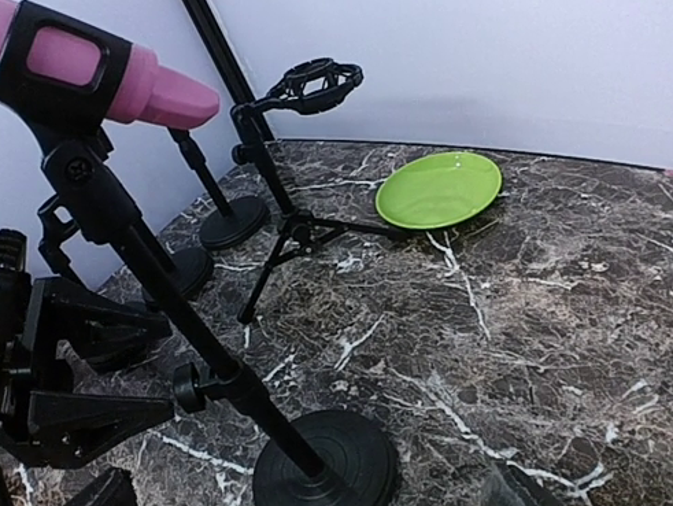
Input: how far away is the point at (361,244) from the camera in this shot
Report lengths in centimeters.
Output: Estimated at 53.6 centimeters.
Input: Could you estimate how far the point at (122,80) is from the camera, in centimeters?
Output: Its depth is about 14.9 centimeters.
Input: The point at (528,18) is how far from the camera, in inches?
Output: That's 18.3 inches.
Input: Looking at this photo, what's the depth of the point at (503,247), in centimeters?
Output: Looks like 45.0 centimeters.
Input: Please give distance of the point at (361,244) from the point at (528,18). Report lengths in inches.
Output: That's roughly 13.0 inches.
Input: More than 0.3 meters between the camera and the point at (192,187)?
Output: yes
